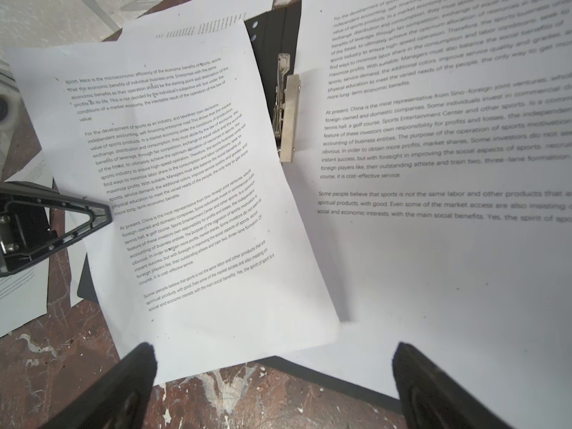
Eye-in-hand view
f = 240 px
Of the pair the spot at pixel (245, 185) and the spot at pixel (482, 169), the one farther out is the spot at pixel (245, 185).
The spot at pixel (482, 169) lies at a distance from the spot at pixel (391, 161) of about 5 centimetres.
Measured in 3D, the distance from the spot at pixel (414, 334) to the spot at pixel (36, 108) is 32 centimetres.
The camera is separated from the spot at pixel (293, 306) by 18 centimetres.
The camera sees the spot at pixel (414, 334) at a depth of 15 centimetres.
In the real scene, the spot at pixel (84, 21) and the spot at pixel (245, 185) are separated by 50 centimetres, point to point.
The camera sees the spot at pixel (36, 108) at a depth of 19 centimetres.
